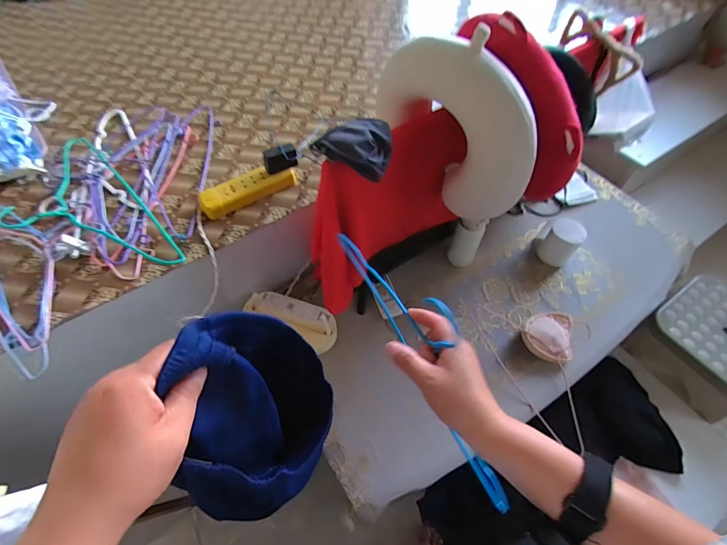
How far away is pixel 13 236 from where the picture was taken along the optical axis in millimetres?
747

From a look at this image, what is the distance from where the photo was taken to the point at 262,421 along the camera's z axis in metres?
0.345

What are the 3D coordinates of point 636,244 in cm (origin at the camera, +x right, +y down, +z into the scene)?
(82.7, -8.5, 115.7)

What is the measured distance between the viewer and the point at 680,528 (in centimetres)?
28.0

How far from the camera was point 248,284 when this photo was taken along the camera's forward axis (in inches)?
35.58

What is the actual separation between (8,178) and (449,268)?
3.382ft

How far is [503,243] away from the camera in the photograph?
1.065 m

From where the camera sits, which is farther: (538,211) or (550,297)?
(538,211)

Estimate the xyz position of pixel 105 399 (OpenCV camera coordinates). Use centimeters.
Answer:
(-14.8, 7.3, 21.8)

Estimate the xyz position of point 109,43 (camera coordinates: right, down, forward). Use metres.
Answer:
(-0.786, -0.708, 1.181)

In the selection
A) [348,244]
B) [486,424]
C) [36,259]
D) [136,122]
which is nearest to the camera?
[486,424]

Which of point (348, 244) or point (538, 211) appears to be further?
point (538, 211)

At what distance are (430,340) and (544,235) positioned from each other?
0.785 meters

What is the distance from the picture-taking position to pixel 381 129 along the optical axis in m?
0.556

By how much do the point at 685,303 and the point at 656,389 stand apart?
0.253 meters

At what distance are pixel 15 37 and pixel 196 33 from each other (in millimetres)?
584

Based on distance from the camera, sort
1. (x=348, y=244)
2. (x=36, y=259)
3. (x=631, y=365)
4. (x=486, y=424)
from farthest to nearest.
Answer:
(x=631, y=365) > (x=36, y=259) > (x=348, y=244) > (x=486, y=424)

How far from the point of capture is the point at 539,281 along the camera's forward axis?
1.014m

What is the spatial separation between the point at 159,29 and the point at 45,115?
1.547 feet

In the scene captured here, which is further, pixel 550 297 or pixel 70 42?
pixel 70 42

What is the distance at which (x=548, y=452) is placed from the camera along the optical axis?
0.315 metres

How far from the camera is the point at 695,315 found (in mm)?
1042

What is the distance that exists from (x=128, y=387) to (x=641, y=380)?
1291 millimetres
